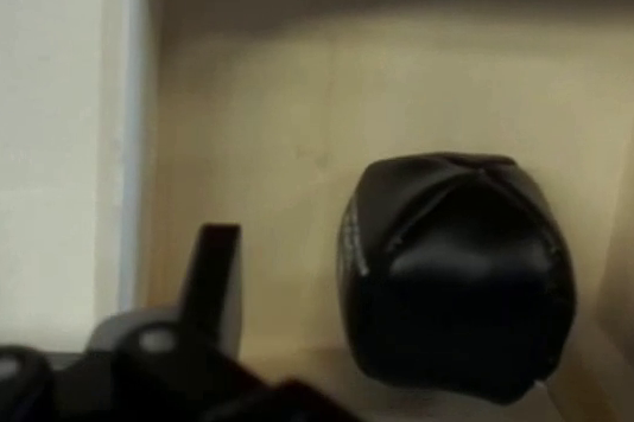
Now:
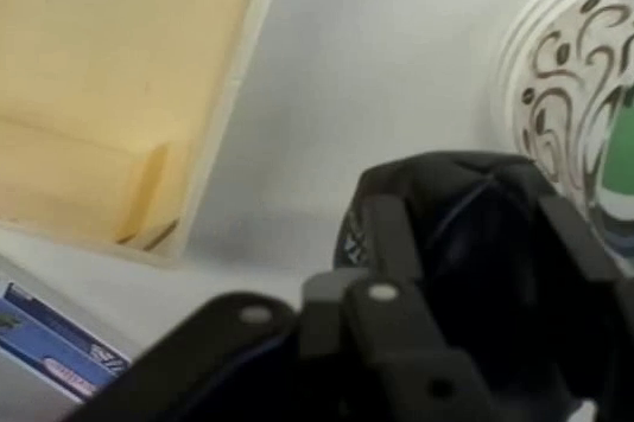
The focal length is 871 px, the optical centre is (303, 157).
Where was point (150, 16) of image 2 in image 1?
hidden
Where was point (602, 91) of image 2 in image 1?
out of view
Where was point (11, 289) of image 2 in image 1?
out of view
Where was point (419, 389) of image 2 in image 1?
on the gripper
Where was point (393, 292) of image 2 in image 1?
on the gripper
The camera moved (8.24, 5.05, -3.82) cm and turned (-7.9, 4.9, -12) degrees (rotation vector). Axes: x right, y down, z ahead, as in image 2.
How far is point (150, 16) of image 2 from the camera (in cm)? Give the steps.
Match in image 1: hidden, so can't triangulate
Estimated depth: about 28.3 cm
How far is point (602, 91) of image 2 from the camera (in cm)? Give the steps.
Match in image 1: out of view, so can't triangulate
Estimated depth: about 23.9 cm
